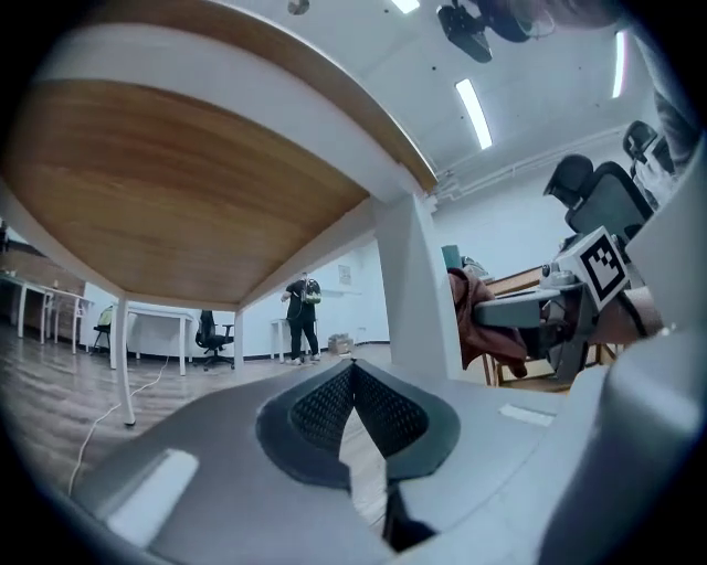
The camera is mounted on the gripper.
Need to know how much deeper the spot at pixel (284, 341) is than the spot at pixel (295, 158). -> ~9.4 feet
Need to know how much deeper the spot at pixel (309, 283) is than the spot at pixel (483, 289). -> ~8.1 feet
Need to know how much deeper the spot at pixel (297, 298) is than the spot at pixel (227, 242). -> ~7.7 feet
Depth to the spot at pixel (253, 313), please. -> ~9.2 feet
